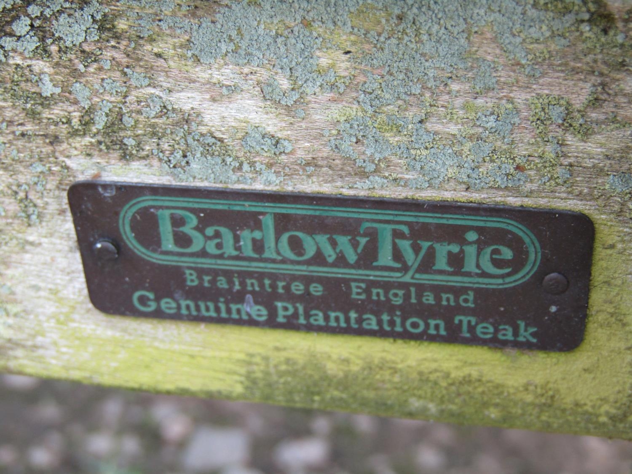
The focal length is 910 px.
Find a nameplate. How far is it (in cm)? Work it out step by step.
Position in the image: (337, 265)
Edges: (79, 242), (587, 284)
Apparent size = sqrt((587 - 79)^2 + (284 - 242)^2) = 510 px
Physical size ≈ 6.4 cm
Distance = focal length * physical size / apparent size = 910 * 6.4 / 510 = 11.4 cm
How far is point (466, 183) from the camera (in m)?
0.108
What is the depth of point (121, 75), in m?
0.109
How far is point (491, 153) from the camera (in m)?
0.106
